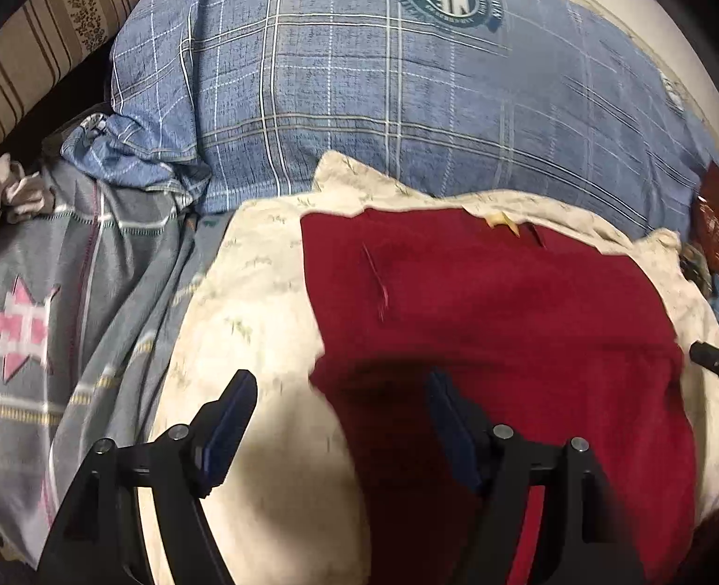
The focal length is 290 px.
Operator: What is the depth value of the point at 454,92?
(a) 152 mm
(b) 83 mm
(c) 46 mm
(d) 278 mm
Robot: (d)
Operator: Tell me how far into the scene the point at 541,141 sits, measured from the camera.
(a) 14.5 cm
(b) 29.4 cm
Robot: (b)
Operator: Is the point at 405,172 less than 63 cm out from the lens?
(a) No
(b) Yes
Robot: (b)
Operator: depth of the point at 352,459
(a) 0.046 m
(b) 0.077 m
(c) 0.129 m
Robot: (c)
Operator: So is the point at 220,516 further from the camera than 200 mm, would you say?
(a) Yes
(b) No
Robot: (b)
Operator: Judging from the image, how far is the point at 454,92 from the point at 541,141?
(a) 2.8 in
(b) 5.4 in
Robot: (b)
